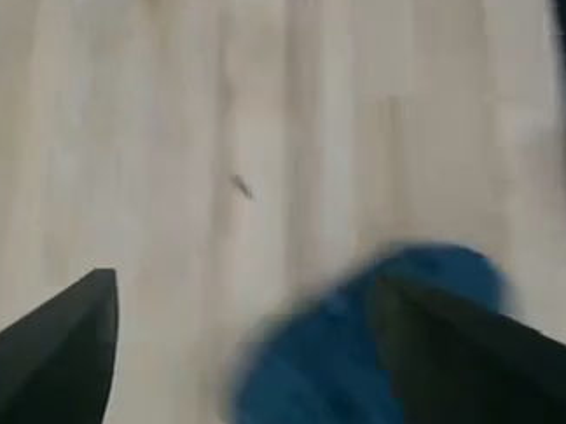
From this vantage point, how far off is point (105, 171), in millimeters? 382
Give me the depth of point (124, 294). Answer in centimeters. 36.4
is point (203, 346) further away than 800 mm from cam no
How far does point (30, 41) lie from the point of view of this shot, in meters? 0.402
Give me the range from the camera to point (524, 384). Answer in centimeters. 7.0
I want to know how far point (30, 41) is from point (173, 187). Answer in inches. 6.5
